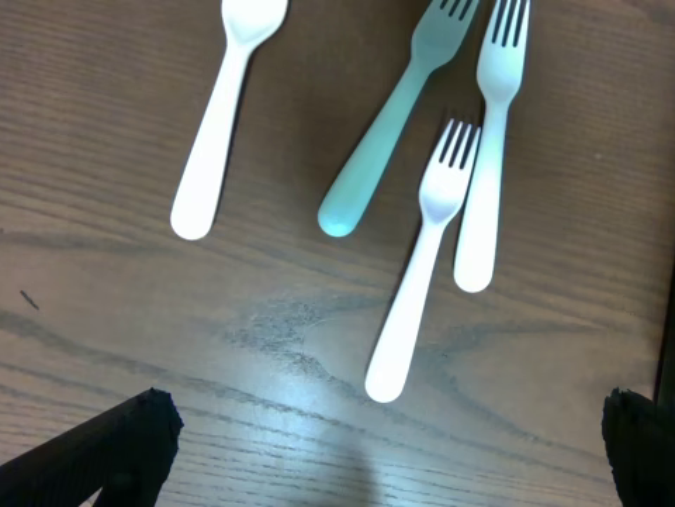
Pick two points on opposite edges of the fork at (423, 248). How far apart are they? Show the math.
Real size ~ 16.3 cm
Edges: (375, 399), (463, 124)
Apparent size = sqrt((463 - 375)**2 + (399 - 124)**2) = 289 px
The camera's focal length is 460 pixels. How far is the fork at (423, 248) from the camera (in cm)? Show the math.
Depth = focal length * real size / apparent size = 460 * 16.3 / 289 = 25.9 cm
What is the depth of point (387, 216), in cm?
25.8
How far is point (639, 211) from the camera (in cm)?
26.7
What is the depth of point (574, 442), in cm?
27.2
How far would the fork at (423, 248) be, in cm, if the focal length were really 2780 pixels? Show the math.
Depth = focal length * real size / apparent size = 2780 * 16.3 / 289 = 156.8 cm
